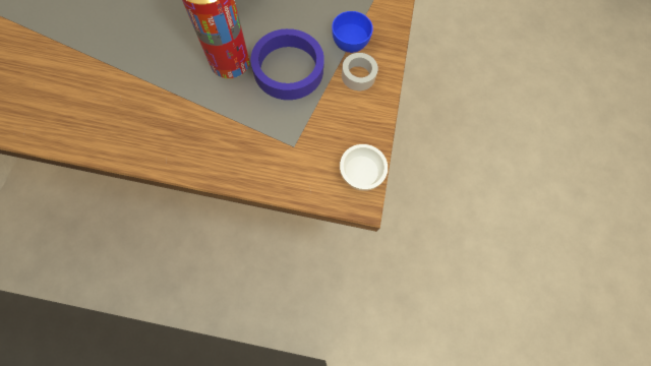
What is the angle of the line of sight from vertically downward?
About 19 deg
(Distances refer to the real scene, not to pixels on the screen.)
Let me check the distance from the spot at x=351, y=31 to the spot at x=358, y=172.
About 8 inches
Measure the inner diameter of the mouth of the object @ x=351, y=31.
About 2 inches
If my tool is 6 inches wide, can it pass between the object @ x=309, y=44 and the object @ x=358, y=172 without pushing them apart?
Nope
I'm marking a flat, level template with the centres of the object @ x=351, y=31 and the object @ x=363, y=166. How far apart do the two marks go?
About 8 inches
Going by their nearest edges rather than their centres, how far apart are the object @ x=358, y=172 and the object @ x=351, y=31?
About 6 inches
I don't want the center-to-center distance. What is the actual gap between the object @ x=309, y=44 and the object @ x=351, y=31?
About 1 inch
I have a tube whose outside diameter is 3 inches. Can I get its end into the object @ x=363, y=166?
Nope
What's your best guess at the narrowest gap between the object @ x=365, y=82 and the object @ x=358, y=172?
About 4 inches
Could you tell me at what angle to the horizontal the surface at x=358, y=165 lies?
About 0 deg
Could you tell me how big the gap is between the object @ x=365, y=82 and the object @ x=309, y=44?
About 1 inch
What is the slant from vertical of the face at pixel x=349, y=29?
About 90 deg
